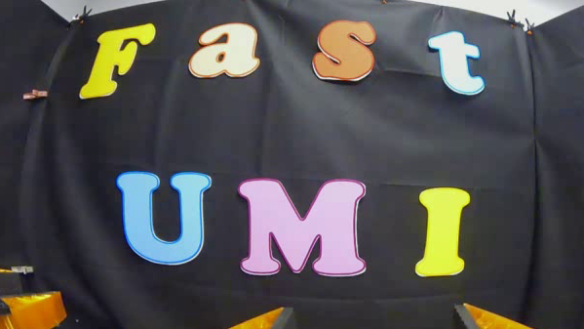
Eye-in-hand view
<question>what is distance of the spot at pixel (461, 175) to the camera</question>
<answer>89.6 cm</answer>
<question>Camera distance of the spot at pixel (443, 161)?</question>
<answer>91.1 cm</answer>
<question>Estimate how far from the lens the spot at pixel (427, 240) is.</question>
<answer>86.6 cm</answer>
